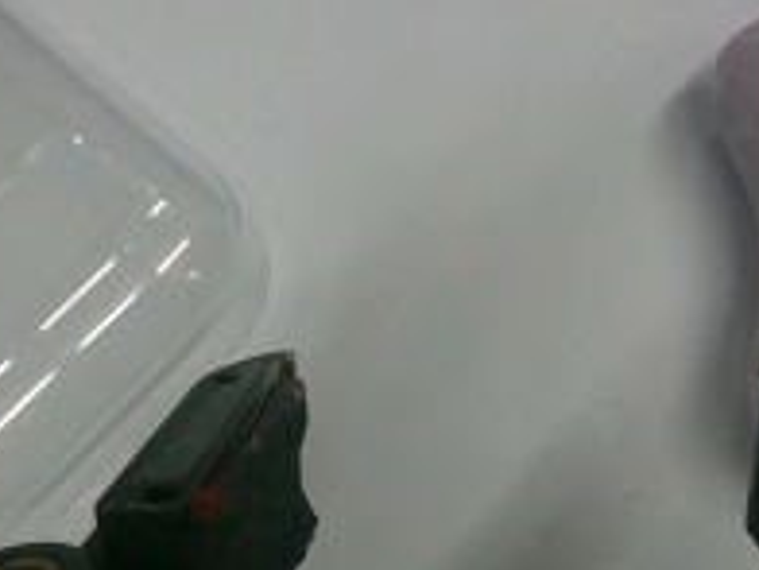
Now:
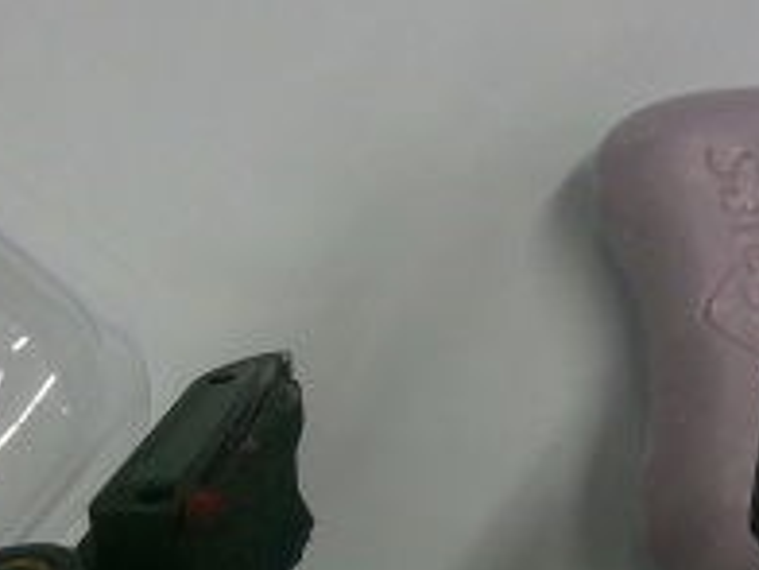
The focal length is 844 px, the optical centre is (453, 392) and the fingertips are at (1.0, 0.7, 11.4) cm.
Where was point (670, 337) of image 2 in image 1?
out of view
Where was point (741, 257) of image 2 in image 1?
out of view
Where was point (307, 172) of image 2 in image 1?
[427, 77]
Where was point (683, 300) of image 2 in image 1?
out of view
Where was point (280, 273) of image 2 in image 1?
[397, 169]
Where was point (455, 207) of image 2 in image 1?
[571, 111]
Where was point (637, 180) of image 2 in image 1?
out of view
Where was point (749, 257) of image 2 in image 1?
out of view
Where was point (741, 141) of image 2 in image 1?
out of view
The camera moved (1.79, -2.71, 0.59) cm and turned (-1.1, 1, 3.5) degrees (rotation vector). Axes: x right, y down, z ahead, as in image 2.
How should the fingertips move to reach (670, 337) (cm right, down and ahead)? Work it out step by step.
Match in image 1: out of view, so can't triangulate
Depth ≈ 14.0 cm
Right of the camera = (x - centre x) * depth / focal length = (670 - 453) * 14.0 / 844 = 3.6 cm
Down from the camera = (y - centre y) * depth / focal length = (337 - 392) * 14.0 / 844 = -0.9 cm
Offset = (right, down, depth) - fingertips = (3.6, -0.9, 14.0) - (1.0, 0.7, 11.4) = (2.6, -1.6, 2.6) cm
Is that point where the fingertips would close? no
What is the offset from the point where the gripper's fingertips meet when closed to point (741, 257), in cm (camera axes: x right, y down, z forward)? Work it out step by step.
Match in image 1: out of view, so can't triangulate
Depth ≈ 13.7 cm
Right of the camera = (x - centre x) * depth / focal length = (741 - 453) * 13.7 / 844 = 4.7 cm
Down from the camera = (y - centre y) * depth / focal length = (257 - 392) * 13.7 / 844 = -2.2 cm
Offset = (right, down, depth) - fingertips = (4.7, -2.2, 13.7) - (1.0, 0.7, 11.4) = (3.7, -2.9, 2.3) cm
Is that point where the fingertips would close? no
